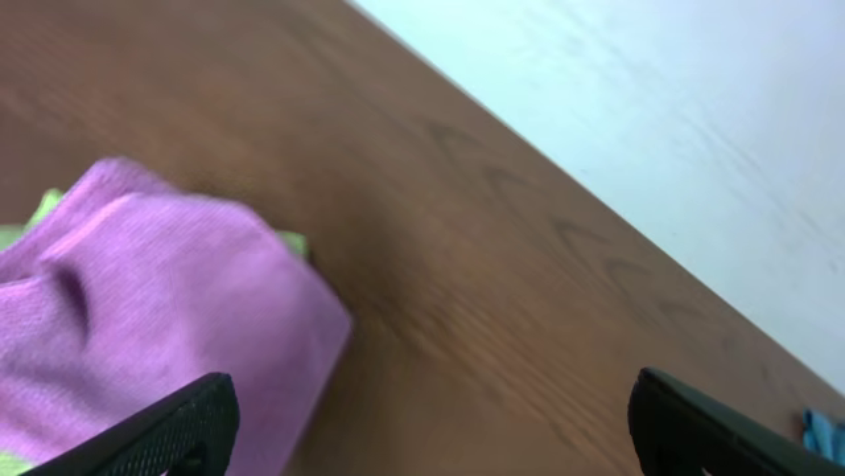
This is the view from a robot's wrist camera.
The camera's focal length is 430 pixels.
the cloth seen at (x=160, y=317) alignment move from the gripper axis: 119 millimeters to the left; 44 millimeters down
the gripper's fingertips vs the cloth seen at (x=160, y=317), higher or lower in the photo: lower
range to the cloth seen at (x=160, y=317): 192 millimeters
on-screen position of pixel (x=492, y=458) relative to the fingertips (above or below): below
